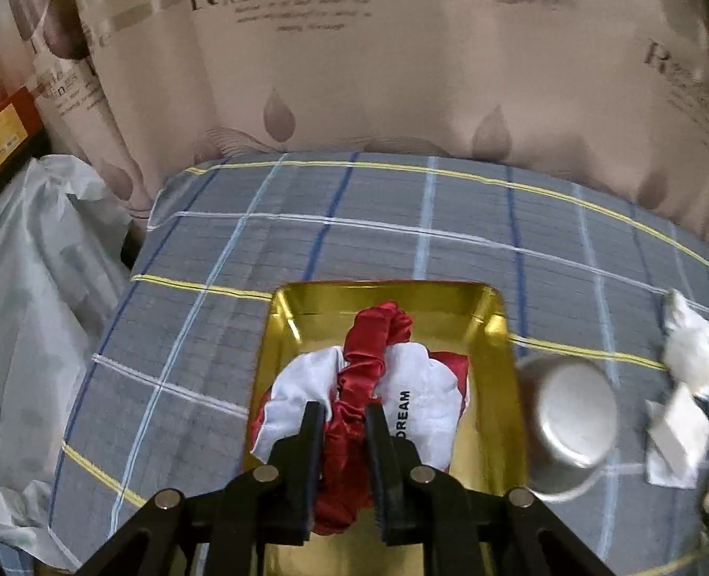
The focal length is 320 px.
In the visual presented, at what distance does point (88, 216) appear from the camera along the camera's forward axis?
1.781 feet

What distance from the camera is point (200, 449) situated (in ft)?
0.703

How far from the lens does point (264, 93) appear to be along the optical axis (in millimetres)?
374

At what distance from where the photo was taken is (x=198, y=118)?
401 millimetres

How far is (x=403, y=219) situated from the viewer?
345 mm

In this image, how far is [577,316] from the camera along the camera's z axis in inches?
10.50

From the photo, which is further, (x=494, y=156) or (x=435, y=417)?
(x=494, y=156)

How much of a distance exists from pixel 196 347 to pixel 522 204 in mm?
397

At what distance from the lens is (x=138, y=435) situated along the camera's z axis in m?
0.219

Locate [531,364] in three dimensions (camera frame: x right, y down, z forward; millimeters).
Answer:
(146, 59, 231)

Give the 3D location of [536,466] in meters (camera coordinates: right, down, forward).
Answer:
(0.131, 0.121, 0.176)

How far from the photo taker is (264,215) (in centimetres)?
36.6

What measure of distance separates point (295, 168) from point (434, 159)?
18.7 centimetres

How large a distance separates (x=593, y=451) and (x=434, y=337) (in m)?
0.161

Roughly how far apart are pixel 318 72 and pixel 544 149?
30.5cm

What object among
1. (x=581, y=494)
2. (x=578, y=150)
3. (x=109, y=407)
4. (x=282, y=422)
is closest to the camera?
(x=282, y=422)

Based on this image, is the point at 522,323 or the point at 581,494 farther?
the point at 522,323
